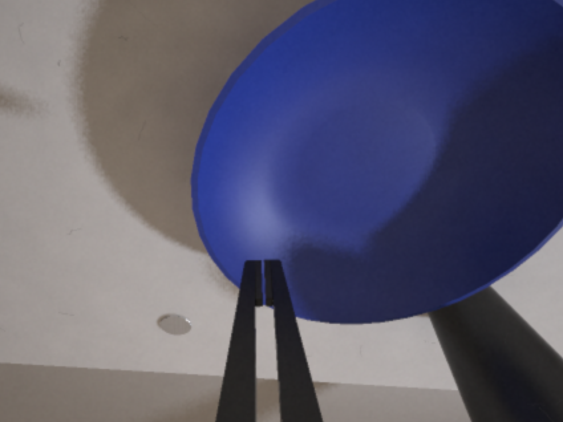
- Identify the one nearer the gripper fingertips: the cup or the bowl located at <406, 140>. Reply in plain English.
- Closer one's the bowl.
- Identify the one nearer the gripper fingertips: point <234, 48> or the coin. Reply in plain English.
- Closer one's point <234, 48>.
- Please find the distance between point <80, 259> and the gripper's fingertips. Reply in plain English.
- It's 16.1 cm.
